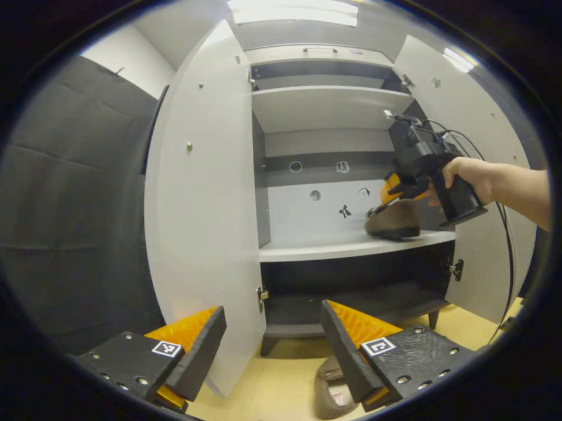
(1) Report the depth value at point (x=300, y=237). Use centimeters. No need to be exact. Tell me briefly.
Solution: Estimated at 61 cm.
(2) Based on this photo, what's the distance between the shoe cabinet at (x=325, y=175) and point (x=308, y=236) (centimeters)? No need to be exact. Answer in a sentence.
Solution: It comes to 24 cm.
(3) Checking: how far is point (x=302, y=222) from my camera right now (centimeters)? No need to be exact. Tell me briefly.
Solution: Estimated at 62 cm.
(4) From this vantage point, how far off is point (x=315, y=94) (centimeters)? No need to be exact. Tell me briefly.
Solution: Looks like 42 cm.
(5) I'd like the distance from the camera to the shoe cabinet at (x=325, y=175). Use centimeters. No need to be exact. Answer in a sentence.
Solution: The camera is 62 cm from the shoe cabinet at (x=325, y=175).
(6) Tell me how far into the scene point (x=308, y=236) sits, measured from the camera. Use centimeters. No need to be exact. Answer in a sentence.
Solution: It's roughly 61 cm from the lens.
